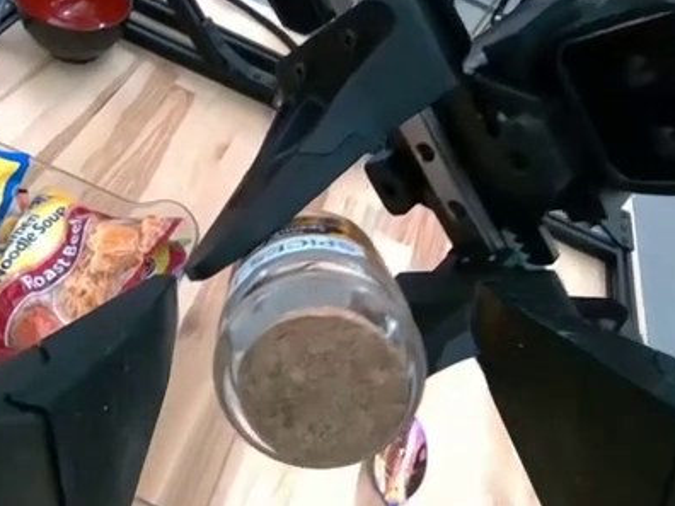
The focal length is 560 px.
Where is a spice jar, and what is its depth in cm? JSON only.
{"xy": [319, 348], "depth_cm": 9.4}
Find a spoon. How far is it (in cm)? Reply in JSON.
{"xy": [399, 471], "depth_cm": 43.6}
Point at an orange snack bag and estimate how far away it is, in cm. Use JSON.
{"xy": [77, 254], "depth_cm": 34.3}
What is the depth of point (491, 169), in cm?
16.4
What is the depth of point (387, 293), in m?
0.103
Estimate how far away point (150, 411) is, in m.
0.091
